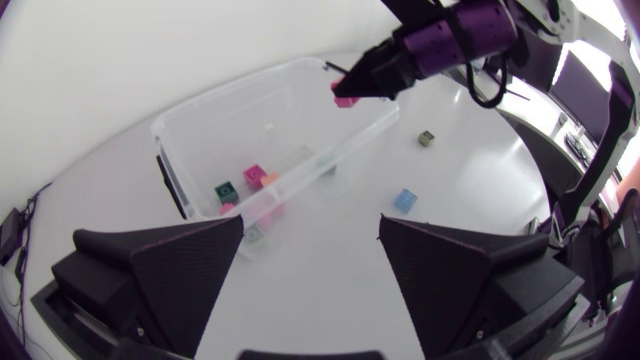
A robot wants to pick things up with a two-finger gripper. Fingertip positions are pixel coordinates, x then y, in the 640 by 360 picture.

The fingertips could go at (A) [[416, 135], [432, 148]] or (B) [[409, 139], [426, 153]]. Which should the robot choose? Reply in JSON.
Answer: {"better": "A", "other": "misses"}

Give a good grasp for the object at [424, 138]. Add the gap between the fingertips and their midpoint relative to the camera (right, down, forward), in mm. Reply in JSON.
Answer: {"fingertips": [[416, 130], [435, 152]], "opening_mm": 81, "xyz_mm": [280, -53, 502]}

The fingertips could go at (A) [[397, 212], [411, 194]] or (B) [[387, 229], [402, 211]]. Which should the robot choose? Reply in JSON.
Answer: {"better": "A", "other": "finger_hits_object"}

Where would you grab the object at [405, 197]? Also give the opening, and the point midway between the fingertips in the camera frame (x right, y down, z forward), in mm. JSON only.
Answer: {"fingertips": [[393, 191], [419, 209]], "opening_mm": 61, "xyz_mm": [176, 69, 387]}

